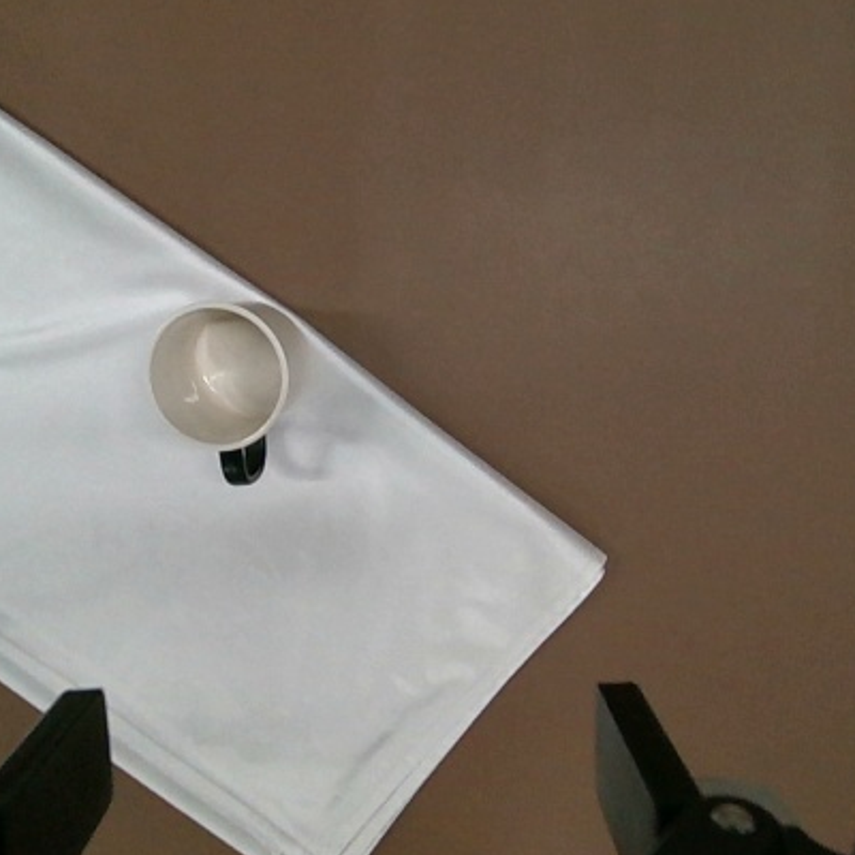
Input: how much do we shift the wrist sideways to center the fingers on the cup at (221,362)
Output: 104 millimeters left
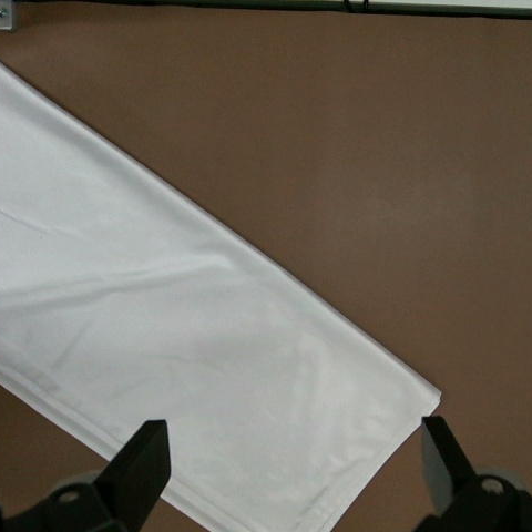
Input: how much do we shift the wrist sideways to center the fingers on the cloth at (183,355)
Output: 148 millimeters left
